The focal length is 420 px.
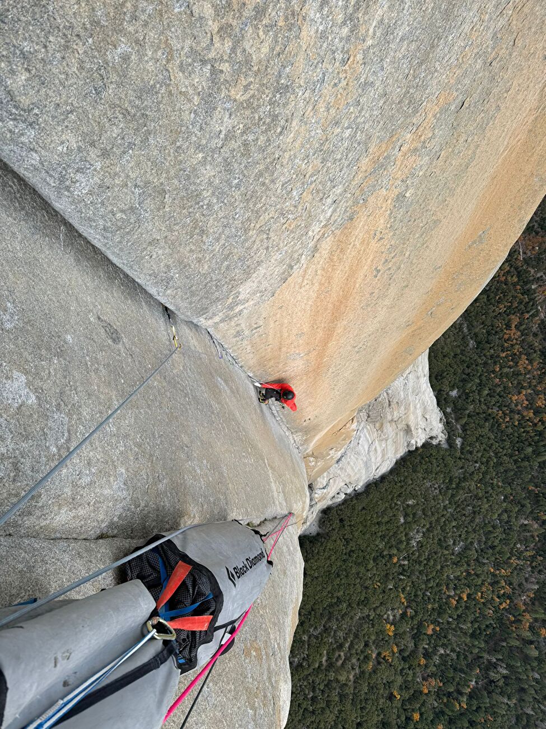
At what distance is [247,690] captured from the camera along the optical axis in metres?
3.00

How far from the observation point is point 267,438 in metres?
5.52

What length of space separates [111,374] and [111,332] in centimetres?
32

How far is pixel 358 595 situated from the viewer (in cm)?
1209

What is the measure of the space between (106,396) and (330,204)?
7.35 ft

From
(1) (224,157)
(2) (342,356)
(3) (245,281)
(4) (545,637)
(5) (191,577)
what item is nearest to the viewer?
(5) (191,577)

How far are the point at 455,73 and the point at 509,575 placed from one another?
577 inches

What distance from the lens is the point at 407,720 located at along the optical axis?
11430 mm

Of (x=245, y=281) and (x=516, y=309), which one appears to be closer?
(x=245, y=281)

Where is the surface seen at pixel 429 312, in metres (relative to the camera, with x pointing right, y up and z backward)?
(2.32, 0.77, -6.23)

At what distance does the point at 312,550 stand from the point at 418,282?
9.60 metres

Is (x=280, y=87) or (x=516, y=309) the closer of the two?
(x=280, y=87)

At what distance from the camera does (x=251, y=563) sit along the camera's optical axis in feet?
8.84

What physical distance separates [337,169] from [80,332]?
2.09 m

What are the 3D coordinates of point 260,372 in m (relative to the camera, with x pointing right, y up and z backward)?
(-0.16, -0.10, -5.47)

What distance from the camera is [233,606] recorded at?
2.25m

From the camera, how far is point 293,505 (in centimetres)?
610

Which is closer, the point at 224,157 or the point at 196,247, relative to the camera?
the point at 224,157

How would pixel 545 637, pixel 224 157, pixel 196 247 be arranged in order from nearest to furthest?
pixel 224 157, pixel 196 247, pixel 545 637

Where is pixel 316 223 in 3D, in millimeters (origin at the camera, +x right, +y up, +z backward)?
(354, 1140, -3406)

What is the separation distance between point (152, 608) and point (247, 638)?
2126mm

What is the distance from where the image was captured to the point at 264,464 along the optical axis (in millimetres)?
4898

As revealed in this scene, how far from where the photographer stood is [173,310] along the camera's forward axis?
3562mm
